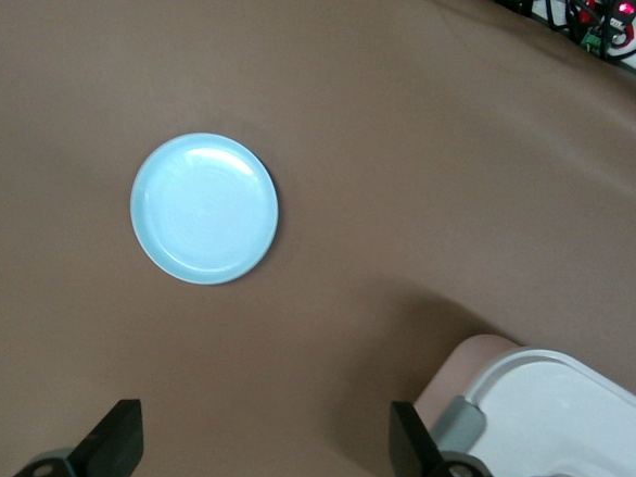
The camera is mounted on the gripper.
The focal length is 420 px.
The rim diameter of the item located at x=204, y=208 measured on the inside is 0.172 m.
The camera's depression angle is 86°.
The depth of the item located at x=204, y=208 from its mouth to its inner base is 0.010 m.
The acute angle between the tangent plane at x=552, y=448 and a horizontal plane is 2°.
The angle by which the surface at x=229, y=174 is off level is 5°.
